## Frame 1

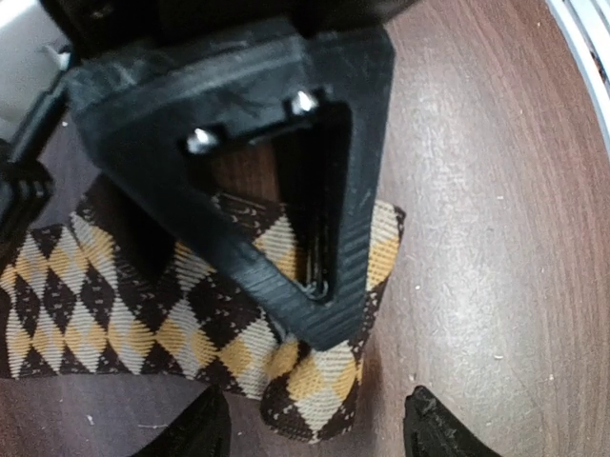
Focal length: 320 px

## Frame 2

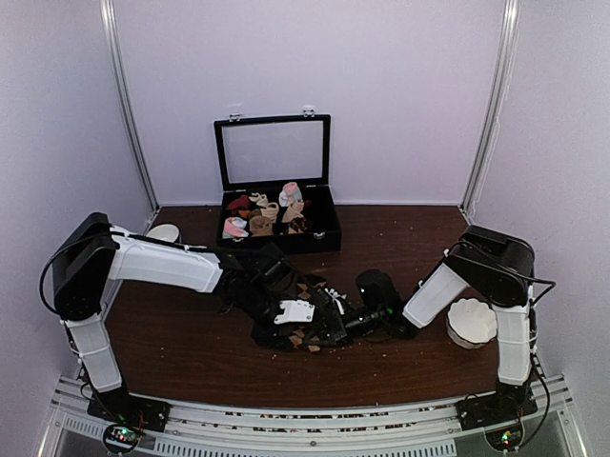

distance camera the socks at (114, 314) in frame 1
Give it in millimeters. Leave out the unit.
119
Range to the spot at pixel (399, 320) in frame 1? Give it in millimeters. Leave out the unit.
115
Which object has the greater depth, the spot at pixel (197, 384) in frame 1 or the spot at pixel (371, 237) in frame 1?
spot at pixel (197, 384) in frame 1
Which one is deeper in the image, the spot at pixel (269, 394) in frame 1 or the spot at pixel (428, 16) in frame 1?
spot at pixel (428, 16) in frame 1
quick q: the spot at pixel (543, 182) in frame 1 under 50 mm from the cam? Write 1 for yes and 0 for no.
0
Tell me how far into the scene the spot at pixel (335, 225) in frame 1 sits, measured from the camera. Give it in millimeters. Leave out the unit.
77
